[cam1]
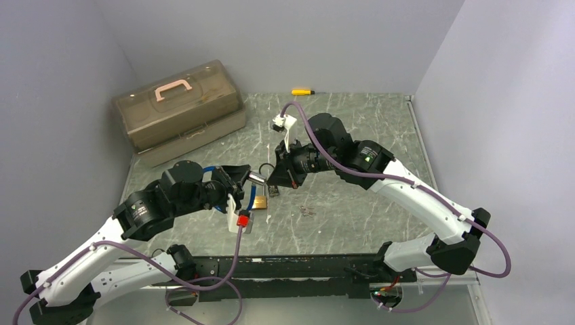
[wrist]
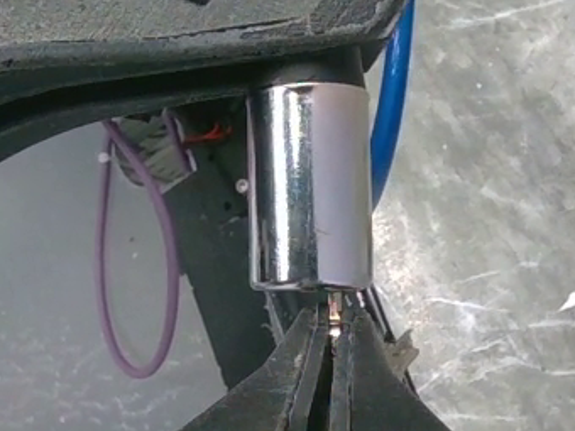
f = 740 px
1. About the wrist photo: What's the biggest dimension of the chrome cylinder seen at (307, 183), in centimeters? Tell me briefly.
At full length, the chrome cylinder seen at (307, 183) measures close to 4.0 cm.
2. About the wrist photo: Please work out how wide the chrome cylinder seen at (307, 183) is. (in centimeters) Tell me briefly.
Width-wise, the chrome cylinder seen at (307, 183) comes in at 2.4 cm.
